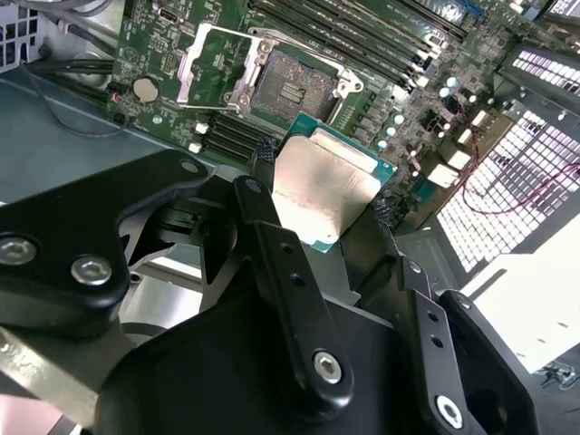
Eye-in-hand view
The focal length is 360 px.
more distant of the spot at (297, 323) / the cpu cover near (246, 72) ... the cpu cover near (246, 72)
depth order the spot at (115, 222) vs the spot at (290, 211) - farther ... the spot at (290, 211)
the spot at (99, 261) depth estimate ... 65 millimeters
